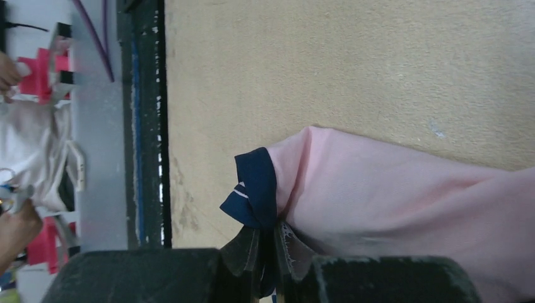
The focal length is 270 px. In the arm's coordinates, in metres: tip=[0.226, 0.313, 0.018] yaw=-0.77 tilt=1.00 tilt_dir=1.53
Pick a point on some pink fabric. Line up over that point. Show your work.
Pink fabric: pixel (376, 199)
Spot straight below the gripper: (282, 218)
Gap right in the picture ≈ 0.057 m
Gap up in the picture ≈ 0.020 m
Picture right, in the arm's axes = (cos(yaw), sin(yaw)) = (cos(-0.77), sin(-0.77)) = (0.718, -0.696)
Picture up, in the arm's axes = (-sin(yaw), cos(yaw)) = (0.696, 0.718)
Move = gap right × picture right + gap up × picture up = 0.057 × (0.718, -0.696) + 0.020 × (0.696, 0.718) = (0.055, -0.025) m
New position = tip + move = (0.226, 0.313) + (0.055, -0.025) = (0.281, 0.288) m
Distance to move = √(0.055² + (-0.025)²) = 0.060 m
Lined up already (within 0.02 m)? 0.060 ≥ 0.02, so no
